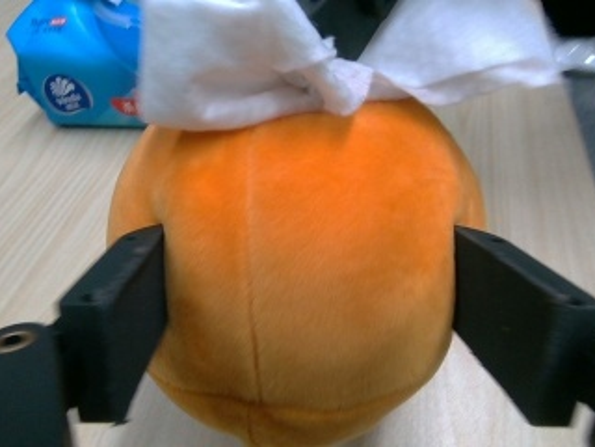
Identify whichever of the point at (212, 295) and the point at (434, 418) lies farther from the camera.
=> the point at (434, 418)
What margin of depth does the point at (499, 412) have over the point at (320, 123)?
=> 0.074m
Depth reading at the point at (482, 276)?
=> 0.080m
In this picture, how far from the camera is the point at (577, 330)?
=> 0.064m
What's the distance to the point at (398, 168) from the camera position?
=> 0.083m
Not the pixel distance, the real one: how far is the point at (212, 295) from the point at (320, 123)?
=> 0.040m
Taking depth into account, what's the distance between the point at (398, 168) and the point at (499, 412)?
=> 0.123m
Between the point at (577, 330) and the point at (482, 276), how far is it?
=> 0.019m
